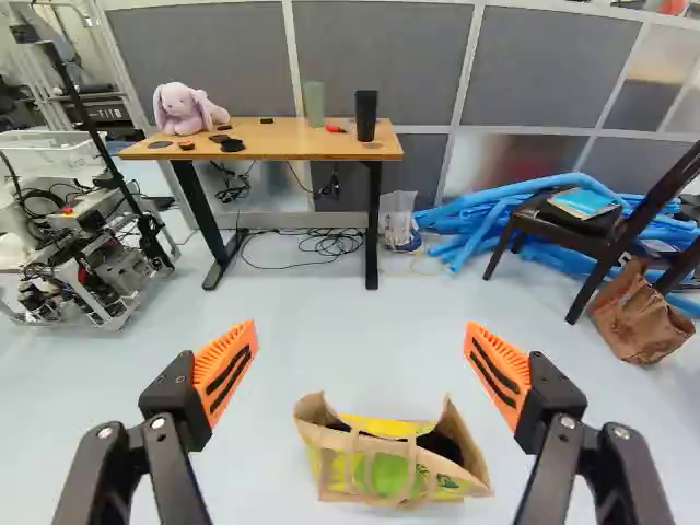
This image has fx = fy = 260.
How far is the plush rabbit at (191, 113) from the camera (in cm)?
98.8
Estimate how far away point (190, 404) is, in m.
0.112
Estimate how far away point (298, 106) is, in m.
1.326
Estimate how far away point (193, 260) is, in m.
1.565
